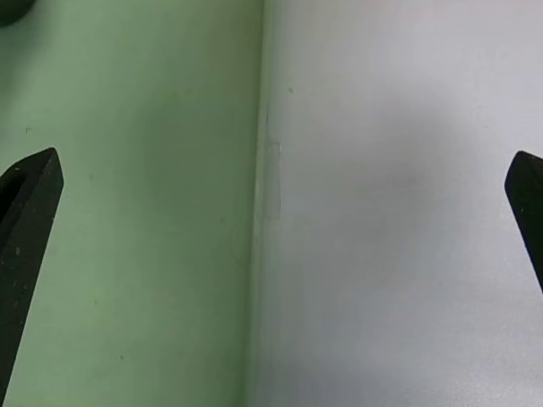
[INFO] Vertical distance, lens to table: 23.1 cm.
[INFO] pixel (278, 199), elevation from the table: 0.0 cm.
